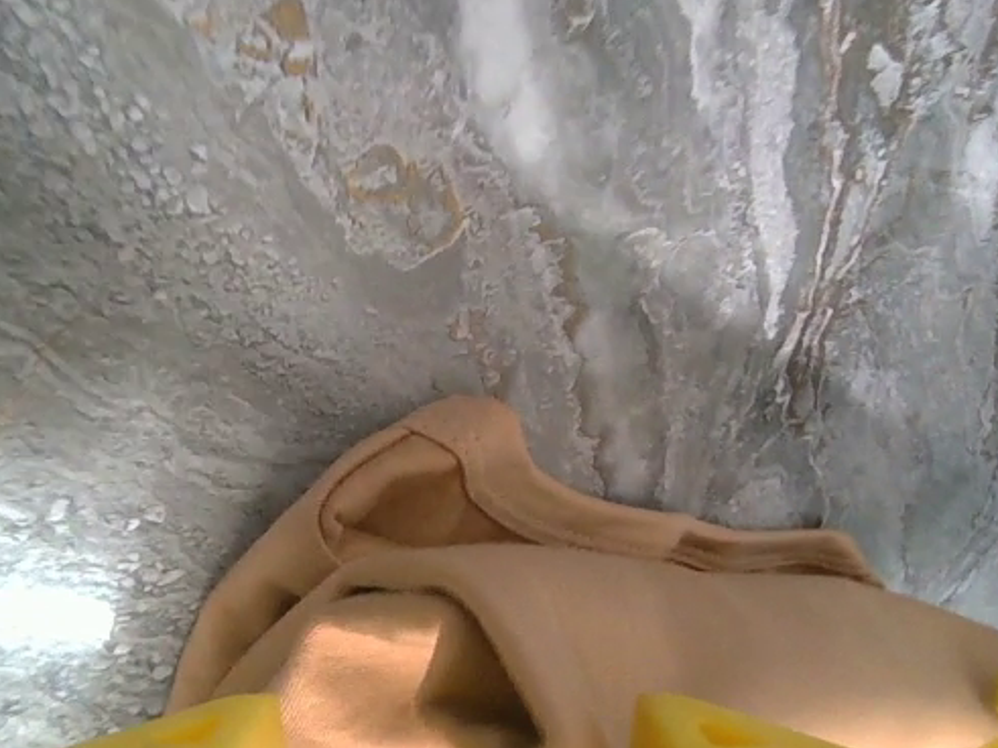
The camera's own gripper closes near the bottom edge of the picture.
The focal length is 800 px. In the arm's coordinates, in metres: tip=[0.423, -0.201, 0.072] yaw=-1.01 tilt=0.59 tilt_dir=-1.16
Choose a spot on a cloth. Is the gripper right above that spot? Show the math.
Cloth: pixel (460, 620)
Going straight down, the gripper lands at: (393, 663)
Error right in the picture ≈ 0.010 m
Error up in the picture ≈ 0.002 m
Picture right, in the arm's axes = (cos(yaw), sin(yaw)) = (cos(-1.01), sin(-1.01)) = (0.532, -0.847)
Picture up, in the arm's axes = (-sin(yaw), cos(yaw)) = (0.847, 0.532)
Move = error right * picture right + error up * picture up = 0.010 * (0.532, -0.847) + 0.002 * (0.847, 0.532) = (0.007, -0.007) m
Target = tip + move = (0.423, -0.201) + (0.007, -0.007) = (0.430, -0.208) m
Length of the move = sqrt(0.007^2 + (-0.007)^2) = 0.010 m
Lined up (within 0.02 m)? 0.010 < 0.02, so yes
